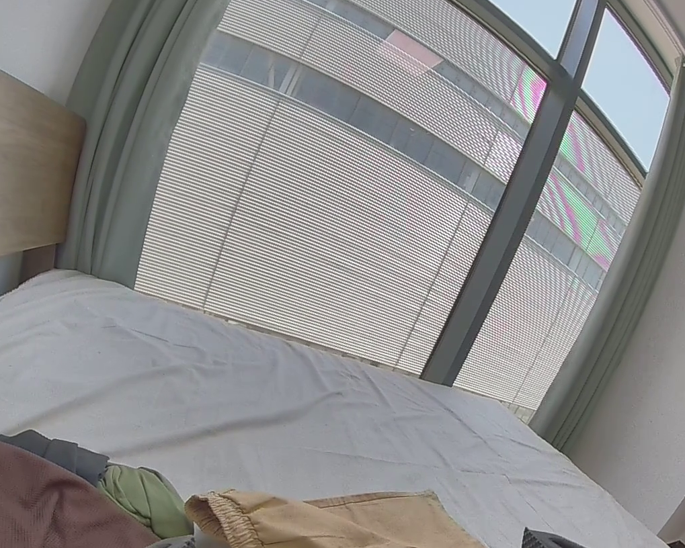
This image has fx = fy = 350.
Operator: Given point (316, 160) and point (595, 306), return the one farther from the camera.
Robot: point (595, 306)
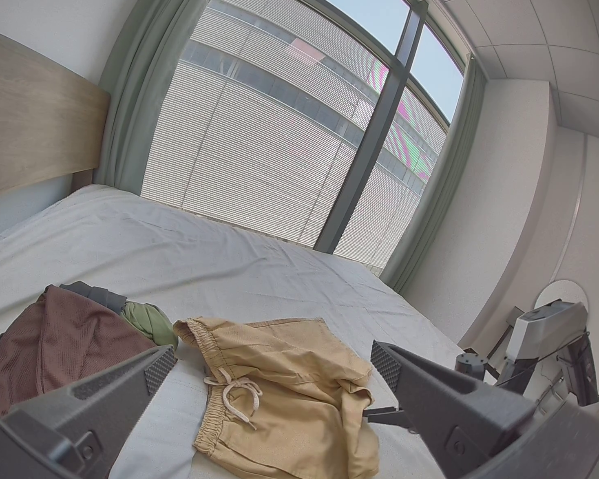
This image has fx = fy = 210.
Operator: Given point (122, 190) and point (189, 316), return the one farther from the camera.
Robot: point (122, 190)
